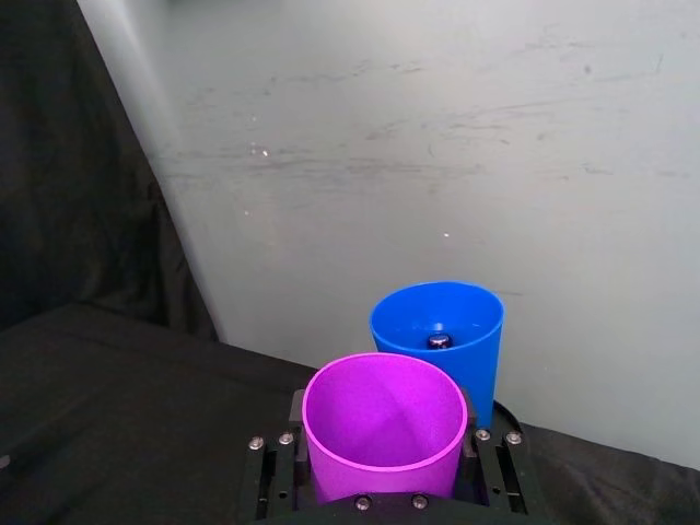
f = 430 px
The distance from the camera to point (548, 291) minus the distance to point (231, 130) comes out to -6.8 inches.
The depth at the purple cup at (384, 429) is 6.2 inches.
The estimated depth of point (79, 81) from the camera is 29.3 inches.
